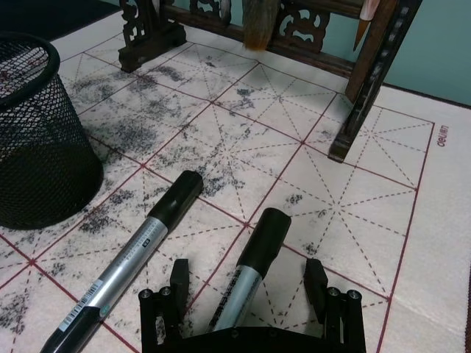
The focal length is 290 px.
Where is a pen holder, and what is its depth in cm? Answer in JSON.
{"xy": [40, 146], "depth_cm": 16.6}
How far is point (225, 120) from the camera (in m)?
0.28
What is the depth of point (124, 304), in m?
0.17
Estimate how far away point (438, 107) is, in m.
0.30
